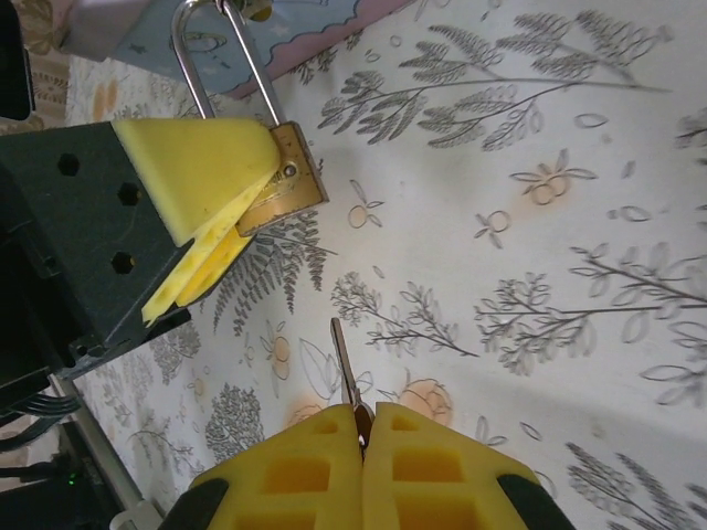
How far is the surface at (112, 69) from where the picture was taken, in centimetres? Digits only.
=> 37.0
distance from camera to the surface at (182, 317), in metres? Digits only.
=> 0.177
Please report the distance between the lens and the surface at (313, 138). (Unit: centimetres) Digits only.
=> 16.8
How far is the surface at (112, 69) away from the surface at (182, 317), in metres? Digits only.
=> 0.306
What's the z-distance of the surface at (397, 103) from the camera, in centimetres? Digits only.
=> 13.8
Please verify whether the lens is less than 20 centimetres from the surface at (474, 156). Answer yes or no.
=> yes
